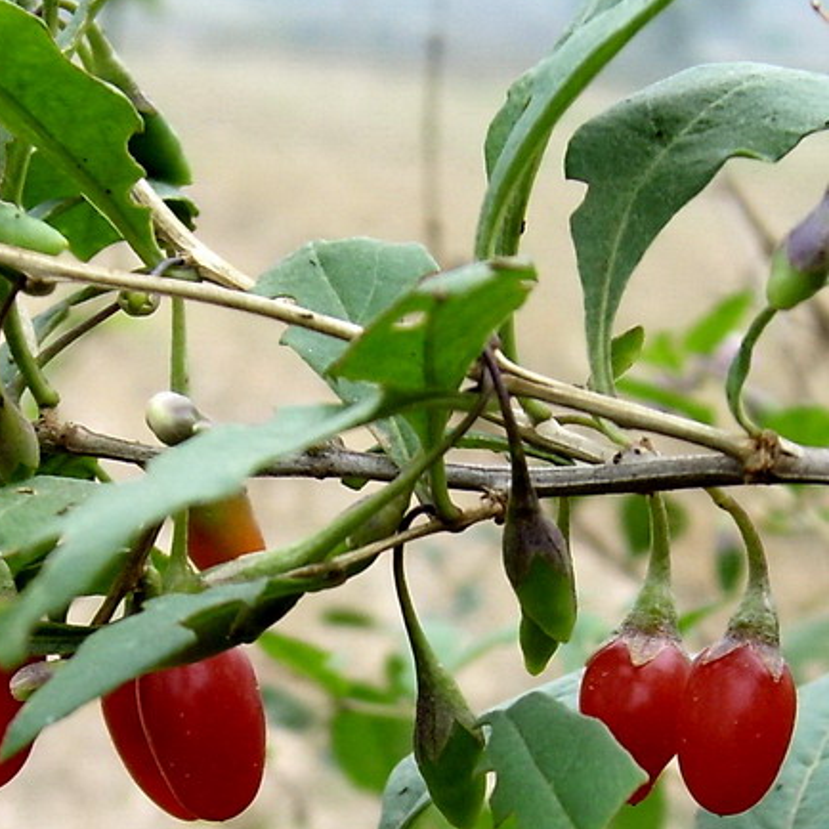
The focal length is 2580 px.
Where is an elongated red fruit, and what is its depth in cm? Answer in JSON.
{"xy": [736, 724], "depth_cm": 22.5}
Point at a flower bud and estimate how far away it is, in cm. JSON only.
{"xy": [539, 577], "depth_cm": 21.3}
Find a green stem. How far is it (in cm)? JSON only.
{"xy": [757, 581], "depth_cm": 23.6}
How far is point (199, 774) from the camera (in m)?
0.23
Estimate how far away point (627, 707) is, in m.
0.23
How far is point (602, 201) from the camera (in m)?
0.24
